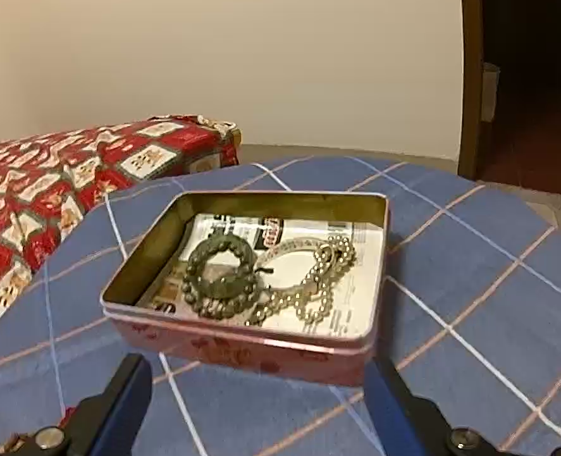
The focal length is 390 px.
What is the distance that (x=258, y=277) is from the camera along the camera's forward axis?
0.321 metres

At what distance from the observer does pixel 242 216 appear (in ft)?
1.219

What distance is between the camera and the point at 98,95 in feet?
5.753

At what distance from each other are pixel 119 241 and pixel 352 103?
1.211m

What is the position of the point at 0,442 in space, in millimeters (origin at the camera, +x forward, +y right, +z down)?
(206, -215, 162)

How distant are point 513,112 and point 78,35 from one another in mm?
2428

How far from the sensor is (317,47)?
1.304 meters

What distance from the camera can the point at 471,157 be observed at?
1361mm

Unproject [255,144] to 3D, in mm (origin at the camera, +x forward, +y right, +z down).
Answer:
(1673, -108, -367)

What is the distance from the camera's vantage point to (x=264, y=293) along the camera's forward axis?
30.5 cm

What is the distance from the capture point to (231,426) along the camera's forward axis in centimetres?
21.7

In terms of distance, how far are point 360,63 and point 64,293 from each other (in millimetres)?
1266

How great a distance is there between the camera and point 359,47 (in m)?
1.256

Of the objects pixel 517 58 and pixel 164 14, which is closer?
pixel 164 14

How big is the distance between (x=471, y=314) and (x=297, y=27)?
4.264 feet

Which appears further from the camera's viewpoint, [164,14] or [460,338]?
[164,14]

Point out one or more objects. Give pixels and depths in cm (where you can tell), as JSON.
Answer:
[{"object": "round worktop", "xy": [548, 312], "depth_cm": 23.1}, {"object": "pale pearl strand", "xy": [314, 283]}, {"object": "open rectangular pink tin", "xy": [243, 343], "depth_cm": 22.9}, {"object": "dark green bead bracelet", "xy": [221, 277]}]

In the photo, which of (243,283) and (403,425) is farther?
(243,283)
